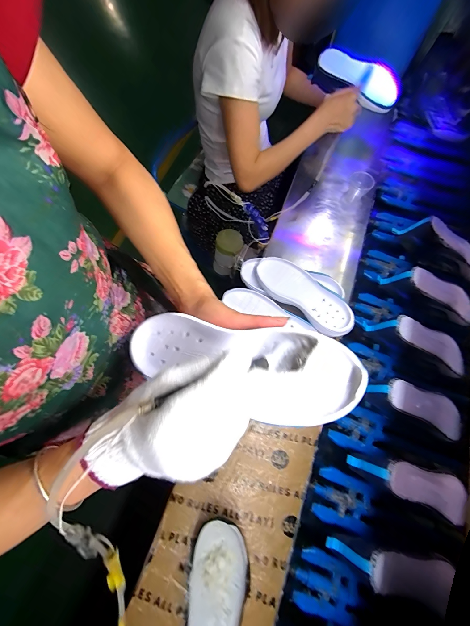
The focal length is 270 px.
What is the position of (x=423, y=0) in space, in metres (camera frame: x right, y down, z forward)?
(0.625, -1.037, 0.878)

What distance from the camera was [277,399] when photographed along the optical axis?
262 millimetres

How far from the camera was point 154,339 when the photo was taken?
326 millimetres

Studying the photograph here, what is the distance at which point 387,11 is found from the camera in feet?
3.066

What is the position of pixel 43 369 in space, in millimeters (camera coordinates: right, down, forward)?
(-152, 44, 215)

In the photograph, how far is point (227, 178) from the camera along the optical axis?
83.2 centimetres

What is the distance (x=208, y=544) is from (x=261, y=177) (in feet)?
2.583

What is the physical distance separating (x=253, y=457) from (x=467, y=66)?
142.0 cm

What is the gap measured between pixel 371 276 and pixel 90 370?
713mm

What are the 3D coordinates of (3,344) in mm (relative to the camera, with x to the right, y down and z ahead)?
(-148, 19, 172)

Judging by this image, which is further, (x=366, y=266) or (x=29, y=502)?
(x=366, y=266)

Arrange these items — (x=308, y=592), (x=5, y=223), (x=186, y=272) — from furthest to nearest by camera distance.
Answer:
1. (x=308, y=592)
2. (x=186, y=272)
3. (x=5, y=223)

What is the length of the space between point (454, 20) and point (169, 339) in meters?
1.371

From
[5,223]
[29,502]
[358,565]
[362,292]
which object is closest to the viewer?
[5,223]

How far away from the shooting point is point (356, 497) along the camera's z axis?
0.556 meters

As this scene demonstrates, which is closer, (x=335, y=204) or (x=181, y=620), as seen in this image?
(x=181, y=620)

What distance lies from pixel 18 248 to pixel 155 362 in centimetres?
18.8

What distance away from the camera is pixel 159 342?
1.062 ft

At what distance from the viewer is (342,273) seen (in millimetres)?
677

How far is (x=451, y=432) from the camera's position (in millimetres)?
561

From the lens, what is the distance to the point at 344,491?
21.99 inches

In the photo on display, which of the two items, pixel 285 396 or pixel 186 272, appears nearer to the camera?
pixel 285 396

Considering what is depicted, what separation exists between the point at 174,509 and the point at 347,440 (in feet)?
1.241
